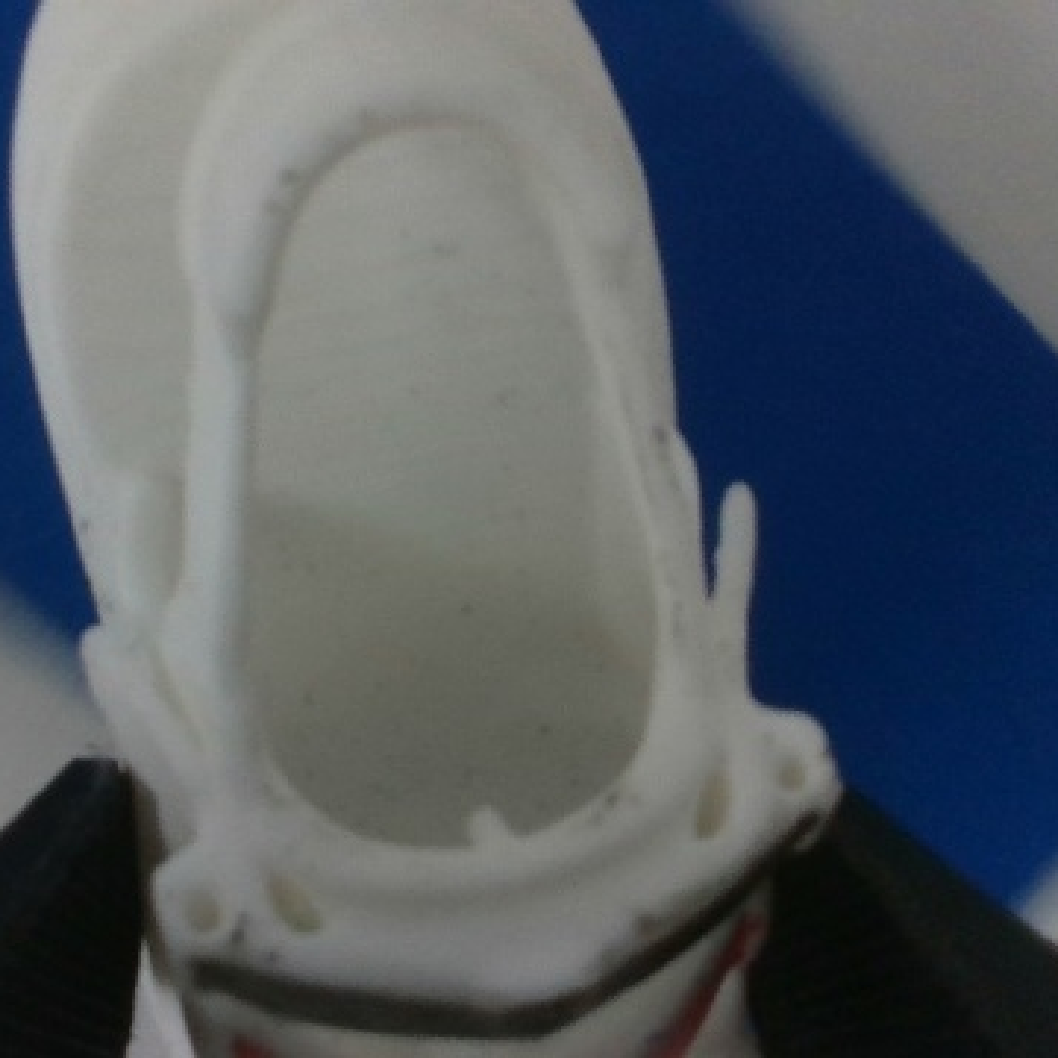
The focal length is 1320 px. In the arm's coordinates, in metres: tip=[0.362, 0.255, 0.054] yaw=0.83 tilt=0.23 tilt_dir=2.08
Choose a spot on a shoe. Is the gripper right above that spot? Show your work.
Shoe: pixel (398, 501)
Spot straight below the gripper: (429, 894)
Offset right in the image ≈ -0.001 m
Offset up in the image ≈ 0.034 m
Image right, in the arm's axes = (cos(yaw), sin(yaw)) = (cos(0.83), sin(0.83)) = (0.675, 0.738)
Image up, in the arm's axes = (-sin(yaw), cos(yaw)) = (-0.738, 0.675)
Move = offset right × image right + offset up × image up = -0.001 × (0.675, 0.738) + 0.034 × (-0.738, 0.675) = (-0.026, 0.022) m
Goal = tip + move = (0.362, 0.255) + (-0.026, 0.022) = (0.336, 0.277) m
Length of the move = √((-0.026)² + 0.022²) = 0.034 m
Lined up (within 0.02 m)? 0.034 ≥ 0.02, so no
